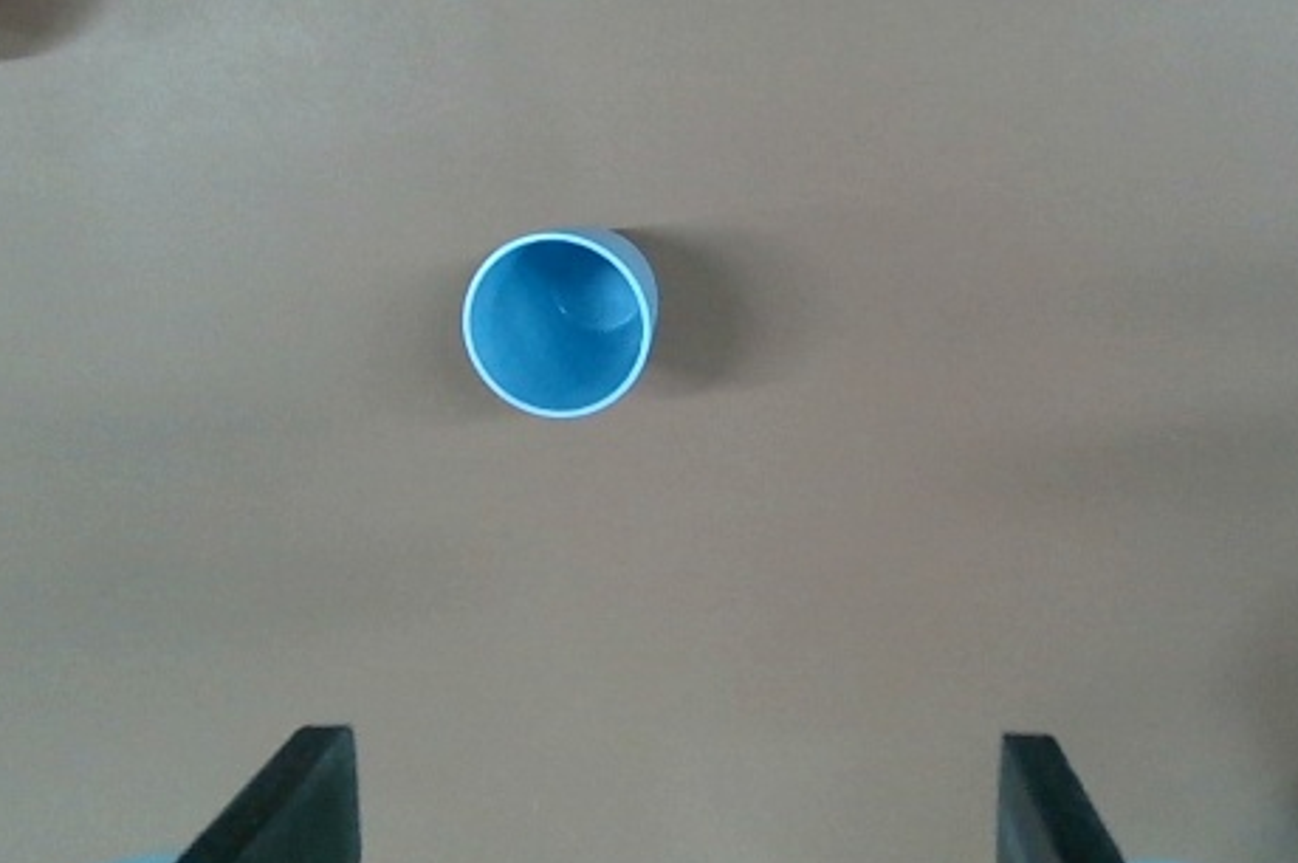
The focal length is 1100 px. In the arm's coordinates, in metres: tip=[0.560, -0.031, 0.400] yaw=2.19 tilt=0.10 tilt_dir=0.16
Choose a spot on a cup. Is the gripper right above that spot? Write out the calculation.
Cup: at (562, 308)
Going straight down, the gripper lands at: (767, 316)
Offset right in the image ≈ -0.105 m
Offset up in the image ≈ 0.005 m
Image right, in the arm's axes = (cos(yaw), sin(yaw)) = (cos(2.19), sin(2.19)) = (-0.580, 0.814)
Image up, in the arm's axes = (-sin(yaw), cos(yaw)) = (-0.814, -0.580)
Move = offset right × image right + offset up × image up = -0.105 × (-0.580, 0.814) + 0.005 × (-0.814, -0.580) = (0.057, -0.088) m
Target = tip + move = (0.560, -0.031) + (0.057, -0.088) = (0.617, -0.119) m
Distance to move = √(0.057² + (-0.088)²) = 0.105 m
Lined up (within 0.02 m)? 0.105 ≥ 0.02, so no
